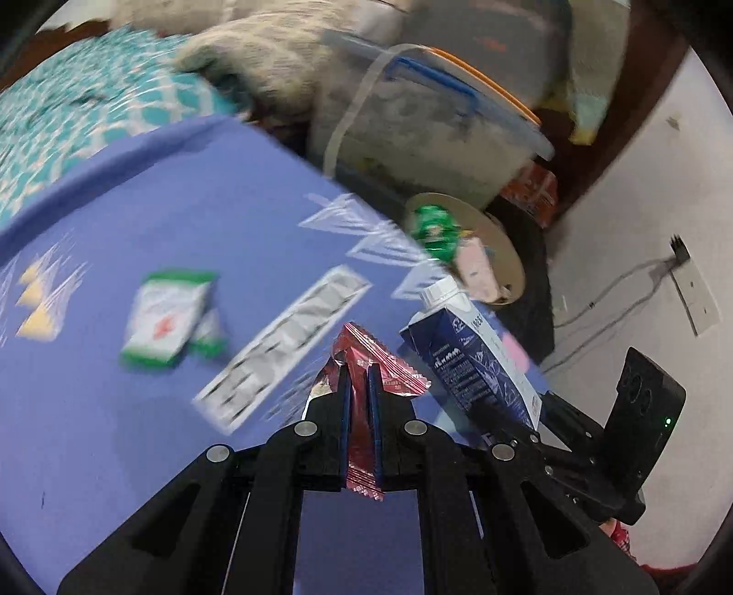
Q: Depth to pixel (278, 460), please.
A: About 6.4 centimetres from the camera.
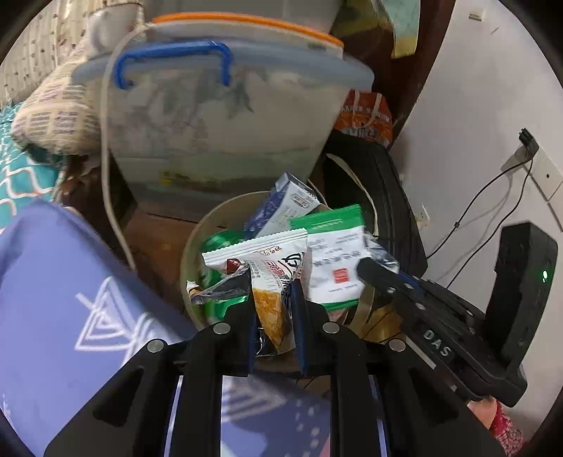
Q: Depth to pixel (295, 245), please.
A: About 14.1 centimetres from the camera.
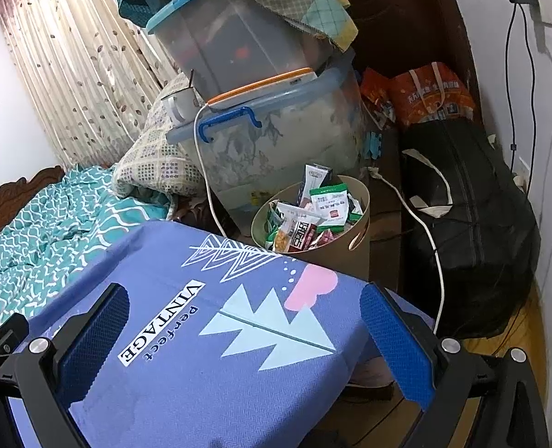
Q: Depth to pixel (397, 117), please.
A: About 108.6 centimetres from the camera.
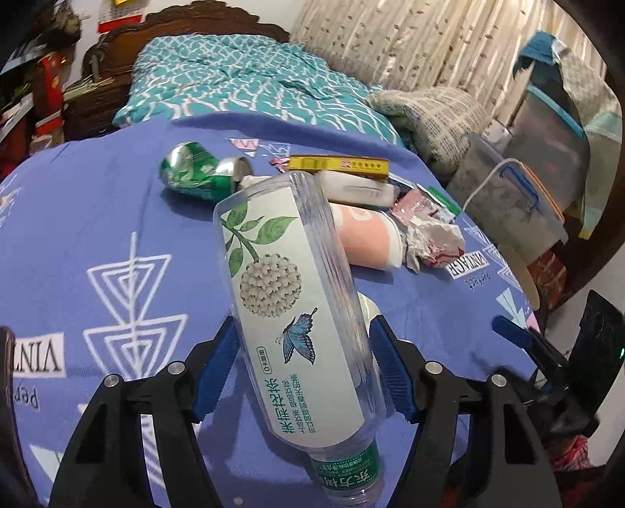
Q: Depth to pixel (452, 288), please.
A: About 28.7 centimetres from the camera.
